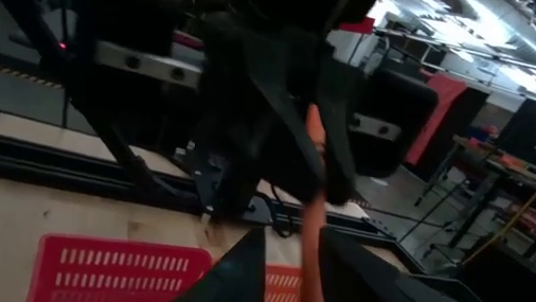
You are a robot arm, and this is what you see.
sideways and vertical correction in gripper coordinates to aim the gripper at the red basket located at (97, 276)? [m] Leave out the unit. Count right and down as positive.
[-0.161, 0.139]
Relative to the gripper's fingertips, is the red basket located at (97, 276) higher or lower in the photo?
lower
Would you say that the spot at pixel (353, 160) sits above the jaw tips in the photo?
yes
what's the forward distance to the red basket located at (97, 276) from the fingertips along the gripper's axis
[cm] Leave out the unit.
17.3
